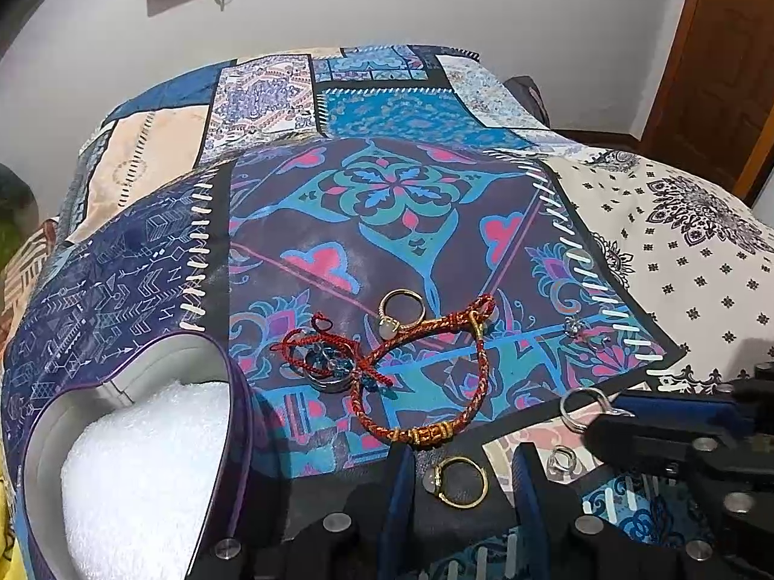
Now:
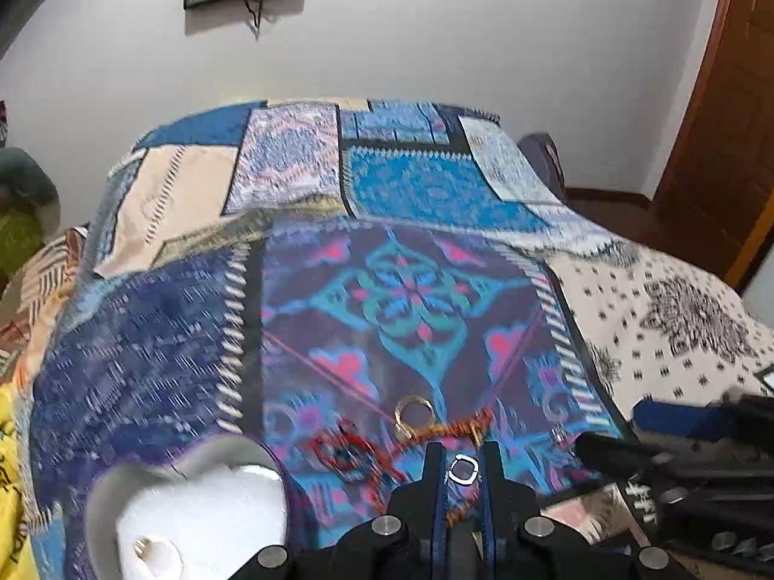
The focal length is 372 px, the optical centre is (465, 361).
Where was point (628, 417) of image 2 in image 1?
[649, 310]
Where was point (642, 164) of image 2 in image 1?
[628, 107]
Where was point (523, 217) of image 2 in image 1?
[511, 140]
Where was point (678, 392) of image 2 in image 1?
[701, 280]
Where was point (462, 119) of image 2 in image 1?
[440, 56]
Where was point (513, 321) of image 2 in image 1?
[510, 211]
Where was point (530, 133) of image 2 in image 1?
[512, 77]
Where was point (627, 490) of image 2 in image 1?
[660, 388]
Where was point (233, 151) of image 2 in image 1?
[204, 108]
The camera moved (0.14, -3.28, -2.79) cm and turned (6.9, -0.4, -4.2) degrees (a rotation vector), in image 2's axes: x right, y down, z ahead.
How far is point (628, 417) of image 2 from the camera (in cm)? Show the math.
Same point in image 1: (649, 310)
Lens distortion: too large to triangulate
Depth ~ 21.0 cm
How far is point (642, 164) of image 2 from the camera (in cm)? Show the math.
Same point in image 1: (628, 107)
Lens distortion: too large to triangulate
Depth ~ 174.2 cm
